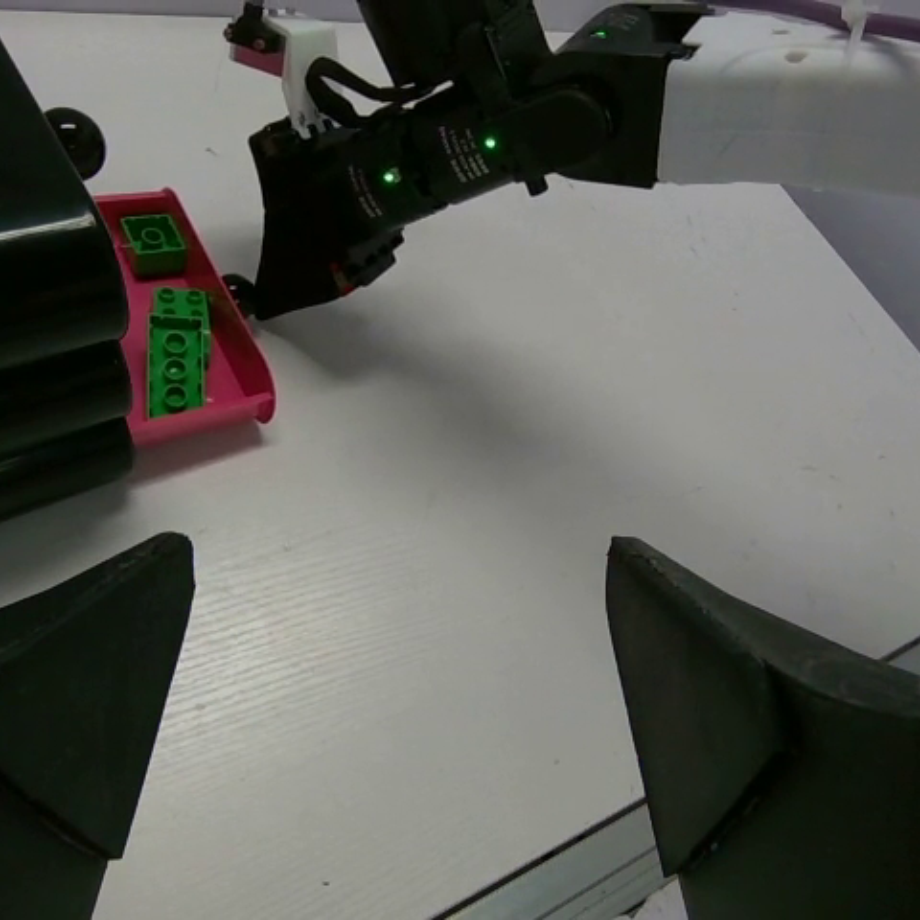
What is the lateral distance, with direction, from the gripper tips to the square green lego at pixel (158, 248) (centimetres)? Roughly is fine. Write numbers in words. Answer: left: seventeen centimetres
What is the distance between the camera and the square green lego at pixel (158, 248) (centimetres)? Roughly is fine. Write numbers in words. Answer: forty-eight centimetres
By how much should the gripper move forward to bring its tips level with the pink container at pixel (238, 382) (centimetres)? Roughly is fine. Write numbers in words. Answer: twenty-five centimetres
How far do the fingertips need to slide left or right to match up with the pink container (centimetres)? Roughly is fine. Write numbers in words. Answer: left: eleven centimetres
